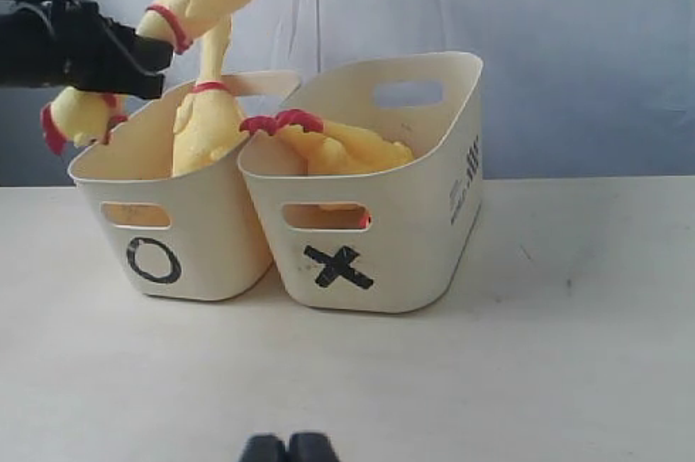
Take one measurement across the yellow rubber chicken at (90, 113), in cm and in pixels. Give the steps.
Actual size ≈ 6.8 cm
Edges: (43, 125), (123, 106)
Apparent size = √((123 - 43)² + (125 - 106)²) = 82 px
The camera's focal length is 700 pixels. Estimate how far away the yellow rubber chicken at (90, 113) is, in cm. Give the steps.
Distance = focal length × actual size / apparent size = 700 × 6.8 / 82 = 58.0 cm
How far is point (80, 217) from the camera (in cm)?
93.6
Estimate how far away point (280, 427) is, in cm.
53.2
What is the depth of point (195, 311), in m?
0.688
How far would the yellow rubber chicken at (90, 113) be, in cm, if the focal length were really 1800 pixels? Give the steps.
Distance = focal length × actual size / apparent size = 1800 × 6.8 / 82 = 149.3 cm
